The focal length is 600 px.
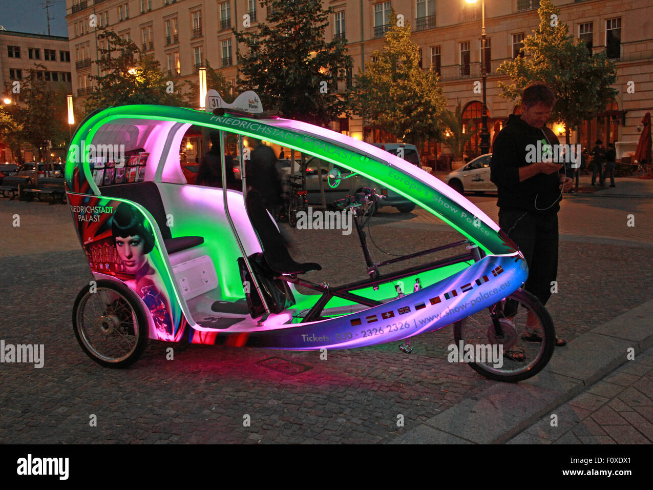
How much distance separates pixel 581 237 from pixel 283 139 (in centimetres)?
771

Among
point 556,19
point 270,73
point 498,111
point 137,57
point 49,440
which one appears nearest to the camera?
point 49,440

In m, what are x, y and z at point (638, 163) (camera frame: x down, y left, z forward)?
(-3.67, -14.14, 27.43)

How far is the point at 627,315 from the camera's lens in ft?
17.4

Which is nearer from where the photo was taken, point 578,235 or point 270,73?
point 578,235

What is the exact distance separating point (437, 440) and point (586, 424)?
0.91 m

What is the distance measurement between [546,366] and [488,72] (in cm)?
3441

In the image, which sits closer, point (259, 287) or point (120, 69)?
point (259, 287)

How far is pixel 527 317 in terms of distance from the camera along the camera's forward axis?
393cm

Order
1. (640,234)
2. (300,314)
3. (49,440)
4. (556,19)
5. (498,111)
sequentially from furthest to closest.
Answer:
(498,111) > (556,19) > (640,234) > (300,314) > (49,440)

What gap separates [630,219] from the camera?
12.4m

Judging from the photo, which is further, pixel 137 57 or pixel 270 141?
pixel 137 57

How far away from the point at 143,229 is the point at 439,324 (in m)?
2.15

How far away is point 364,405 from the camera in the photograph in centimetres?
372

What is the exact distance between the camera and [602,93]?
21084 mm

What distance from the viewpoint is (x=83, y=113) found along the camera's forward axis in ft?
186

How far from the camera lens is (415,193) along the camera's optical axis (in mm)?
3596

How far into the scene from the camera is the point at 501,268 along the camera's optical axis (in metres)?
3.69

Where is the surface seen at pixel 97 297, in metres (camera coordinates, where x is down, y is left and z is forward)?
(0.40, 1.73, 4.57)

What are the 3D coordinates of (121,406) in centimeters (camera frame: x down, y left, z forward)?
(101, 128, 378)

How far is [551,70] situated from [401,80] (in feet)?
37.2

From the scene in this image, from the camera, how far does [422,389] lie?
3.94 metres

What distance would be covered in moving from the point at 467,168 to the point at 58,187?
1391cm
